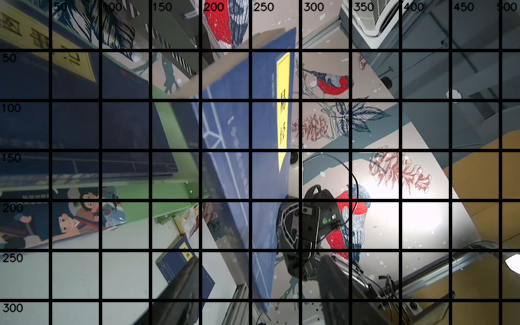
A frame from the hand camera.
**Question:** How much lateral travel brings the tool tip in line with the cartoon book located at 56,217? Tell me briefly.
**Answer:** Around 24.2 centimeters to the left.

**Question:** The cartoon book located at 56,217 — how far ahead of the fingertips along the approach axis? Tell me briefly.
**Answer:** 10.8 centimeters in the pointing direction.

